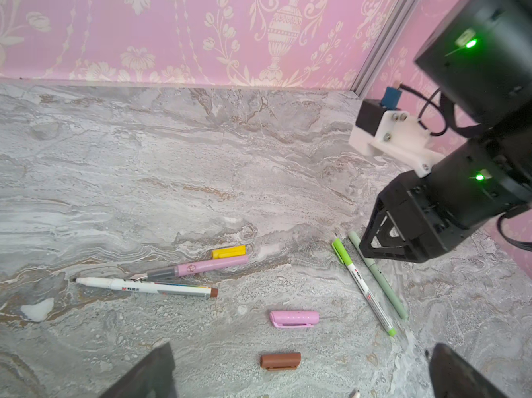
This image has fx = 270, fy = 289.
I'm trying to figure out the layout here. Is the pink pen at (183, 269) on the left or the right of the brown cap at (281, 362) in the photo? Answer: left
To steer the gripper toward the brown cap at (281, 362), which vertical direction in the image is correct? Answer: down
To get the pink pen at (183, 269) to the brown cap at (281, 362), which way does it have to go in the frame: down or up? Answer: down
